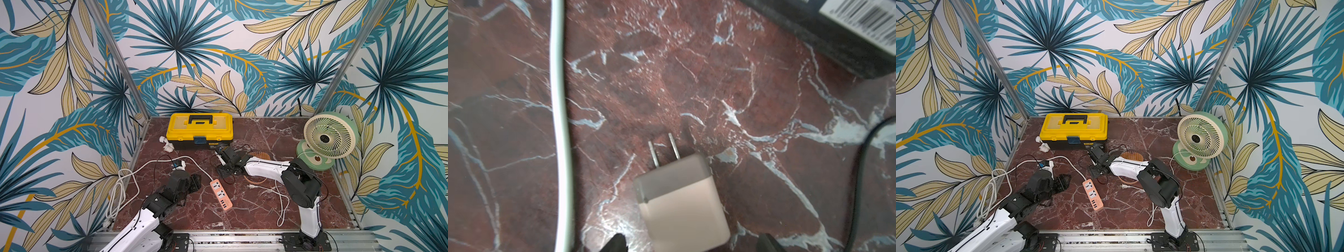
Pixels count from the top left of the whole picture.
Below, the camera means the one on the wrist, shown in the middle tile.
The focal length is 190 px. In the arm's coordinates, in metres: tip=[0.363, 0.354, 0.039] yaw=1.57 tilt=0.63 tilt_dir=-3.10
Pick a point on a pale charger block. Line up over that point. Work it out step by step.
Pale charger block: pixel (679, 203)
Spot straight below the gripper: (692, 242)
Offset right in the picture ≈ -0.007 m
Offset up in the picture ≈ 0.018 m
Picture right, in the arm's axes = (cos(yaw), sin(yaw)) = (cos(1.57), sin(1.57)) = (0.001, 1.000)
Picture up, in the arm's axes = (-sin(yaw), cos(yaw)) = (-1.000, 0.001)
Move = offset right × picture right + offset up × picture up = -0.007 × (0.001, 1.000) + 0.018 × (-1.000, 0.001) = (-0.018, -0.007) m
Goal = tip + move = (0.363, 0.354) + (-0.018, -0.007) = (0.345, 0.347) m
Distance to move = √((-0.018)² + (-0.007)²) = 0.019 m
Already lined up (within 0.02 m)? 0.019 < 0.02, so yes
